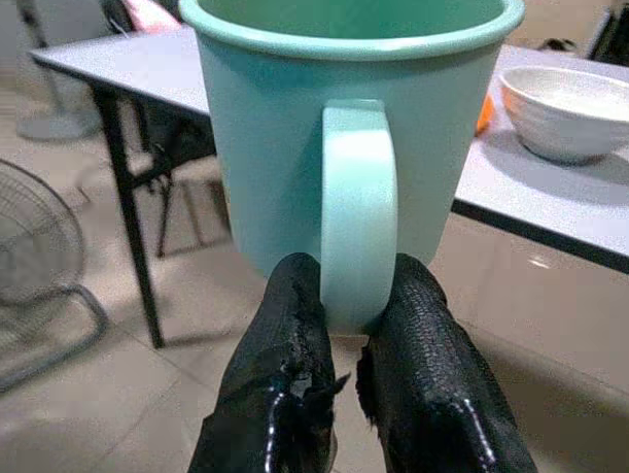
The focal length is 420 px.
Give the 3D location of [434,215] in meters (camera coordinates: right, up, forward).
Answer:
(0.035, 0.006, 0.120)

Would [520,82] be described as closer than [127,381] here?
Yes

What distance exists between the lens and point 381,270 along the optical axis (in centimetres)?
6.8

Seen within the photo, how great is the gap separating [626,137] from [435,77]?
15.12 inches

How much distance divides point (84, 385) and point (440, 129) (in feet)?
3.347

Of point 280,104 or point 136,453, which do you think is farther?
point 136,453

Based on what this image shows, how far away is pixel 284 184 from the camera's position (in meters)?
0.099

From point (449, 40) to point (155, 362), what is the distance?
1.010m

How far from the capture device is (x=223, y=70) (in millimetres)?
90

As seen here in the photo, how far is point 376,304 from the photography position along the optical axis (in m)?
0.071

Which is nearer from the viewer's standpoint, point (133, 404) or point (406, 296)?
point (406, 296)

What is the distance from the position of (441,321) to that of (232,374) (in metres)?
0.034

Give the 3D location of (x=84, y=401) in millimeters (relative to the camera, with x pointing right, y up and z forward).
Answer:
(-481, -345, 877)

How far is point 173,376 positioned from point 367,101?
0.970 metres

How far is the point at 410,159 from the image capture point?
0.094 meters

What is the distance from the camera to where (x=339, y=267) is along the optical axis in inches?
2.69

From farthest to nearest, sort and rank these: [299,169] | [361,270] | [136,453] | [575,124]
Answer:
[136,453] > [575,124] > [299,169] > [361,270]

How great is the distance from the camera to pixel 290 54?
73mm

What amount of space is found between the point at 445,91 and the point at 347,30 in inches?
2.75

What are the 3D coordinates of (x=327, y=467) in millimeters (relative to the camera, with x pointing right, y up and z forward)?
(2, -39, 71)

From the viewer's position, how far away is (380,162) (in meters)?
0.069

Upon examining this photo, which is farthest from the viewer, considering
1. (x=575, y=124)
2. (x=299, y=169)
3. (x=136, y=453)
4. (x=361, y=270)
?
(x=136, y=453)

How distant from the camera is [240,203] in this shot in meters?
0.117
